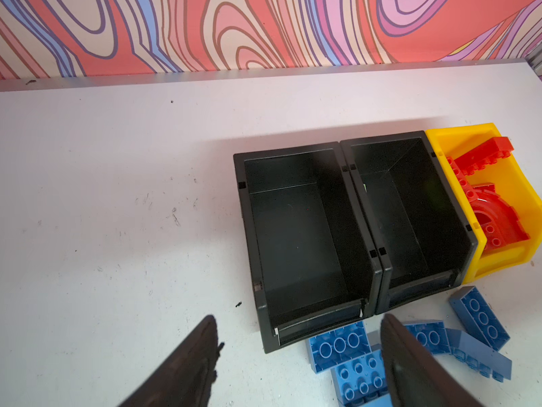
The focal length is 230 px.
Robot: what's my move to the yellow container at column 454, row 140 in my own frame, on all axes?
0.224 m to the right, 0.013 m up and 0.260 m forward.

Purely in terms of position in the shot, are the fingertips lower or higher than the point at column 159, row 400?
In the shot, the fingertips appear higher than the point at column 159, row 400.

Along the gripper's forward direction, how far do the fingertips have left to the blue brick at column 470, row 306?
Estimated 0.132 m.

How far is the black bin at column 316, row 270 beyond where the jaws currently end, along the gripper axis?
0.154 m in the pointing direction.

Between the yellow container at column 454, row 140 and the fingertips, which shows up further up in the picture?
The yellow container at column 454, row 140 is further up in the picture.

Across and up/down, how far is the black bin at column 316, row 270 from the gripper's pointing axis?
In the gripper's frame, pointing the fingers straight at the black bin at column 316, row 270 calls for a shift of 0.024 m to the right and 0.113 m down.

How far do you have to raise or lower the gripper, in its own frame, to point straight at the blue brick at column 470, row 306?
For the arm to point straight at the blue brick at column 470, row 306, its up/down shift in gripper coordinates is 0.148 m down.

